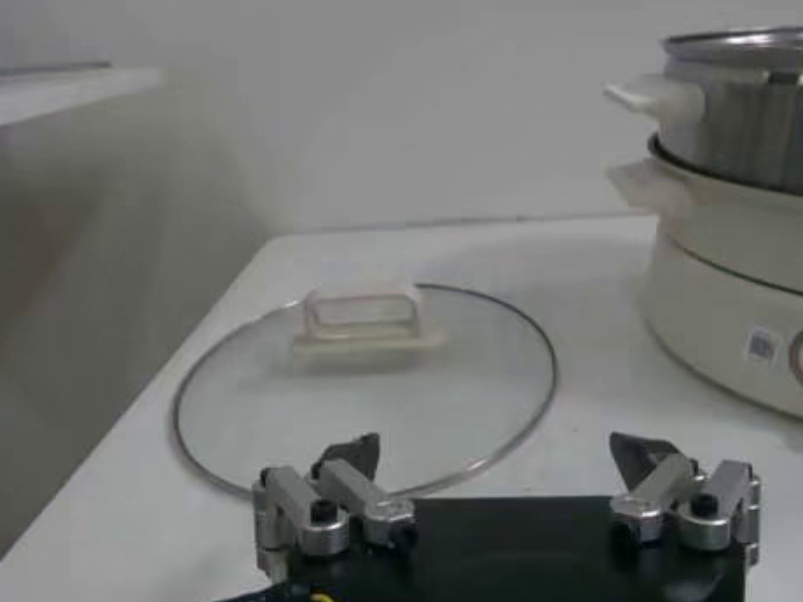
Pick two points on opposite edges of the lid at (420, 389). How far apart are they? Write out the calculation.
Physical span ≈ 28.5 cm
Endpoints: (178, 389), (554, 389)
Span in the image = 554 - 178 = 376 px
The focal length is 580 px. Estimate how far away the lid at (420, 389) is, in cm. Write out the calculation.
Depth = focal length × physical span / span in the image = 580 × 28.5 / 376 = 44.0 cm
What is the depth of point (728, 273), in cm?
35.8
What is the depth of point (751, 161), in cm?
31.6
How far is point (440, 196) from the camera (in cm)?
72.9
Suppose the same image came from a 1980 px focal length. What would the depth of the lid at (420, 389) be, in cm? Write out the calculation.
Depth = focal length × physical span / span in the image = 1980 × 28.5 / 376 = 150.1 cm
